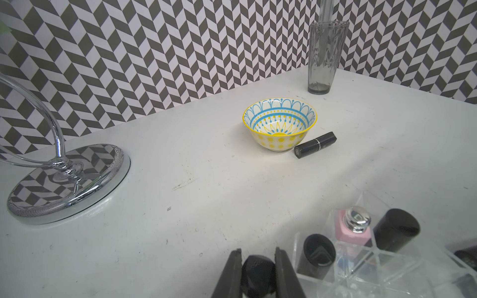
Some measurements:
In a straight line, how far is the glossy black tube at [258, 274] from the fingertips? Reply in plain English.
Answer: Estimated at 2.0 cm.
